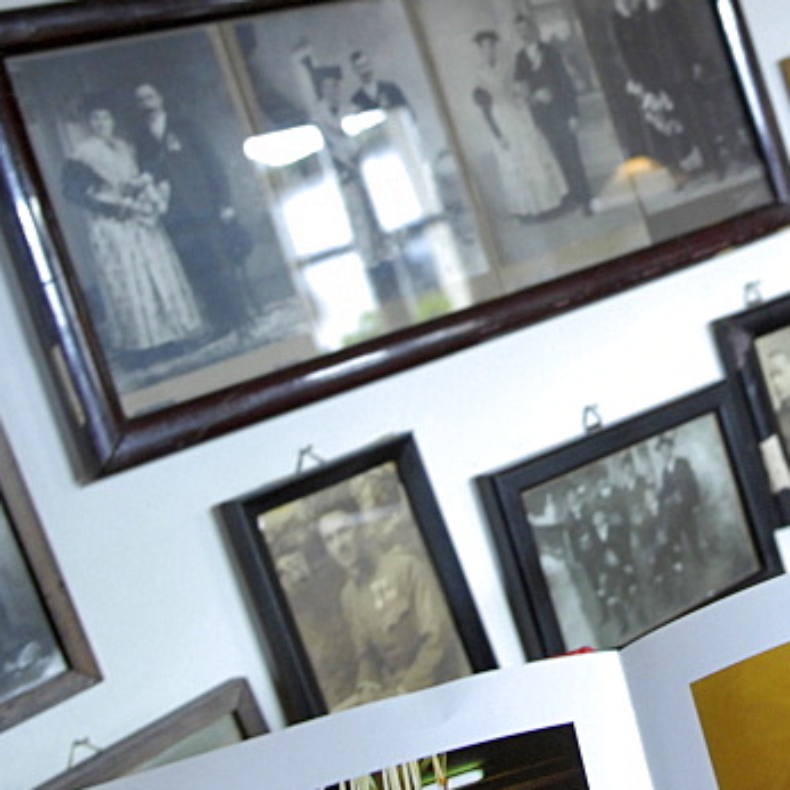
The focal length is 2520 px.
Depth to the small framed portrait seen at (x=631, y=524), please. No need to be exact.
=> 5 feet
